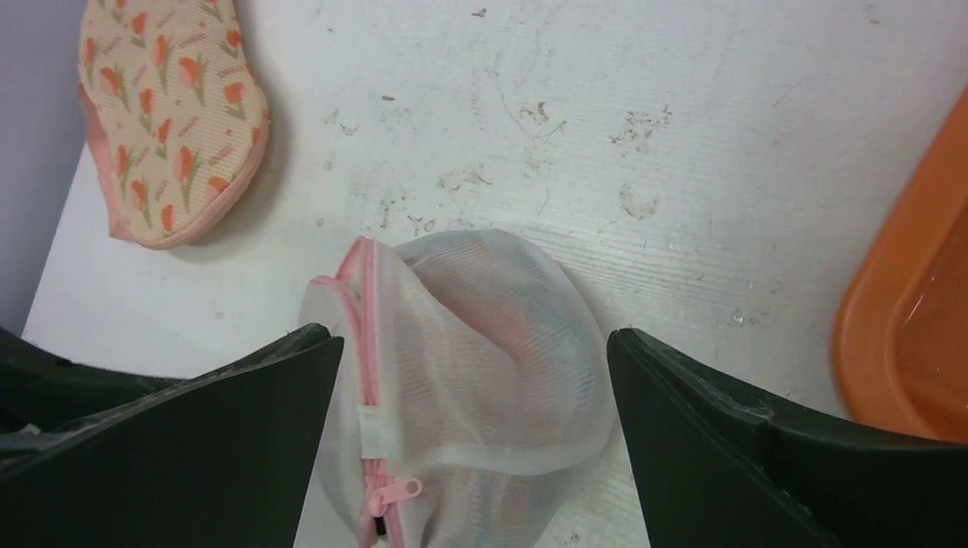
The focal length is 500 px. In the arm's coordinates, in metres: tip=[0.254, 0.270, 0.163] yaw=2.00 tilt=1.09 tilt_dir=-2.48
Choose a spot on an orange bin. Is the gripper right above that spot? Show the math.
Orange bin: pixel (888, 345)
Going straight down, the gripper lands at: (567, 342)
Gap right in the image ≈ 0.118 m
Gap up in the image ≈ -0.004 m
Image right, in the arm's axes = (cos(yaw), sin(yaw)) = (cos(2.00), sin(2.00)) = (-0.416, 0.909)
Image up, in the arm's axes = (-sin(yaw), cos(yaw)) = (-0.909, -0.416)
Move = gap right · image right + gap up · image up = 0.118 · (-0.416, 0.909) + (-0.004) · (-0.909, -0.416) = (-0.045, 0.109) m
Goal = tip + move = (0.254, 0.270) + (-0.045, 0.109) = (0.209, 0.379) m
Distance to move = √((-0.045)² + 0.109²) = 0.118 m
Lined up (within 0.02 m)? 0.118 ≥ 0.02, so no
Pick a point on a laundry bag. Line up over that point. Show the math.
Laundry bag: pixel (472, 416)
Going straight down, the gripper lands at: (567, 342)
Gap right in the image ≈ -0.033 m
Gap up in the image ≈ -0.034 m
Image right, in the arm's axes = (cos(yaw), sin(yaw)) = (cos(2.00), sin(2.00)) = (-0.416, 0.909)
Image up, in the arm's axes = (-sin(yaw), cos(yaw)) = (-0.909, -0.416)
Move = gap right · image right + gap up · image up = -0.033 · (-0.416, 0.909) + (-0.034) · (-0.909, -0.416) = (0.045, -0.016) m
Goal = tip + move = (0.254, 0.270) + (0.045, -0.016) = (0.299, 0.254) m
Distance to move = √(0.045² + (-0.016)²) = 0.048 m
Lined up to begin with (within 0.02 m)? 0.048 ≥ 0.02, so no
